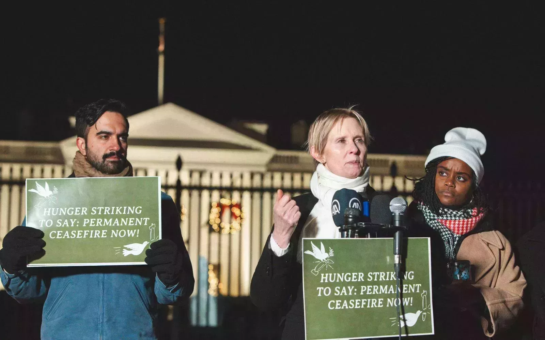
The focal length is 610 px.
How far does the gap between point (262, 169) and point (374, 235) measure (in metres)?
21.5

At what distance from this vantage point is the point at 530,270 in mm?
3779

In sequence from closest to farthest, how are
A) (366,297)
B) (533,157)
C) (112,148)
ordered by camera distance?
1. (366,297)
2. (112,148)
3. (533,157)

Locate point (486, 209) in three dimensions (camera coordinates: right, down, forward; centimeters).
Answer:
(129, 24, 372)

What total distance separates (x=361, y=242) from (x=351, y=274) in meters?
0.15

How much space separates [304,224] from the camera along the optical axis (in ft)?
10.7

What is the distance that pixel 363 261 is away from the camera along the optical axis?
274 centimetres

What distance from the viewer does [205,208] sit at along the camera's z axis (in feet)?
77.4

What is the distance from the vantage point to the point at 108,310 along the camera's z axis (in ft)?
10.2

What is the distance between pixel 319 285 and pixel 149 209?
1.01m

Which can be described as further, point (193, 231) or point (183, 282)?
point (193, 231)

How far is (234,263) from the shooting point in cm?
2311

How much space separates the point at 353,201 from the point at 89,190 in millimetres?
1369

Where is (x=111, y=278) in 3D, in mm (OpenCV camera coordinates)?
(-832, 563, 3182)

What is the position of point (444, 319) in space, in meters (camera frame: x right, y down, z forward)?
(0.93, 0.81, 3.32)

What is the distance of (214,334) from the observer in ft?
34.0

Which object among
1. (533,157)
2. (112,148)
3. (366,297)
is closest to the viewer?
(366,297)

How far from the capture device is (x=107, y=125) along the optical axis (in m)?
3.31

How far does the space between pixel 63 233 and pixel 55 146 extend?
22.2m

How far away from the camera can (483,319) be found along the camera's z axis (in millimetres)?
3363

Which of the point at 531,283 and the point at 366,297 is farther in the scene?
the point at 531,283

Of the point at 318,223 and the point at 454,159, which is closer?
the point at 318,223

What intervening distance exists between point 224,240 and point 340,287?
20.2 meters
